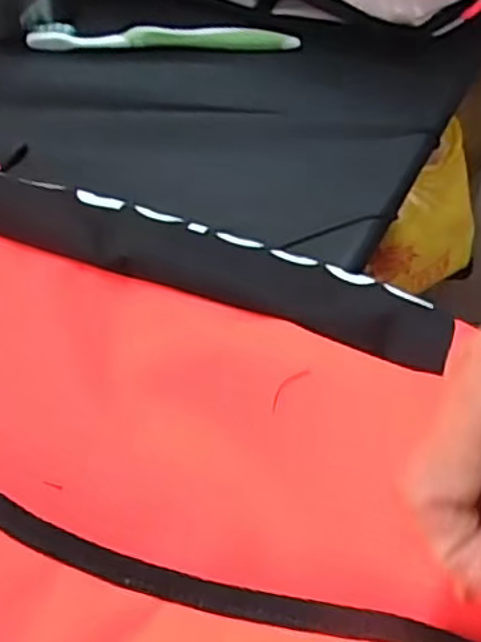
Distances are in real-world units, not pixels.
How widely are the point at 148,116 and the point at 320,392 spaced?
244mm

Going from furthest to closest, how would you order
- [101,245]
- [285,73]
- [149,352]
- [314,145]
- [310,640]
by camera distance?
[285,73] > [314,145] > [101,245] > [149,352] > [310,640]

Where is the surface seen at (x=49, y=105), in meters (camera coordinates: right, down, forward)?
(-0.121, -0.136, 0.475)

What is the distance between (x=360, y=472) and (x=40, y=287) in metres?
0.16

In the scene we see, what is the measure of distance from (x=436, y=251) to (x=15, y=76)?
46.2 centimetres

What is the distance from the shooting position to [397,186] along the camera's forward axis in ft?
1.52

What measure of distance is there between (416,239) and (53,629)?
0.58m

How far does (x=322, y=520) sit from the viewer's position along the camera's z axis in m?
0.28

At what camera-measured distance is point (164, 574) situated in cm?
24.5

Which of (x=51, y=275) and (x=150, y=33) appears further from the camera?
(x=150, y=33)

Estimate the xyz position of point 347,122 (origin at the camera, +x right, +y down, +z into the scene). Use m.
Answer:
(0.067, -0.123, 0.463)

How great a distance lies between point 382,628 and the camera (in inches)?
9.06

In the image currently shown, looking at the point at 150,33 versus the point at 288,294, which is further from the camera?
the point at 150,33

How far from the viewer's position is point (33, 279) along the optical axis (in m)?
0.34

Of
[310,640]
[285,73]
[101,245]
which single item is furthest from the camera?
[285,73]

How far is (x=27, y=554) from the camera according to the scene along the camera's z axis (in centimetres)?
24.5

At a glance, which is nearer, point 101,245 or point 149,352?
point 149,352

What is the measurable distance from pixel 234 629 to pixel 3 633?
7.3 centimetres

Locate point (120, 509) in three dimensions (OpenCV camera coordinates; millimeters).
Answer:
(-46, 72, 283)

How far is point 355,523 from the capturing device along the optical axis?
27.6 centimetres

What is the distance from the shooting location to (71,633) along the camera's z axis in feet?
0.77

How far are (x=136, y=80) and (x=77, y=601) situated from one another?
36.3 centimetres

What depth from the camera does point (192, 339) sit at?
0.32 metres
